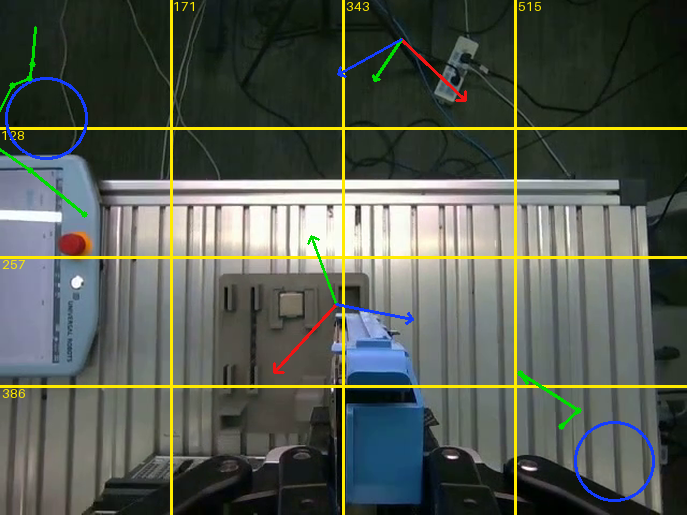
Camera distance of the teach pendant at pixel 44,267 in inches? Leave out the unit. 22.3
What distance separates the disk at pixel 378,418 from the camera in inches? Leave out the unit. 4.4
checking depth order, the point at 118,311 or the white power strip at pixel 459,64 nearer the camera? point at 118,311
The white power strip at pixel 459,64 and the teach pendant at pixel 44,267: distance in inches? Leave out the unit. 55.0
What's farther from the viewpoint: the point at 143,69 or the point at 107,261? point at 143,69
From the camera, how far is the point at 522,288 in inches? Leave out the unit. 23.8
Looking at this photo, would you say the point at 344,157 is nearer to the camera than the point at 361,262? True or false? false
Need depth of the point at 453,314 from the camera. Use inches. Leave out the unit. 23.6
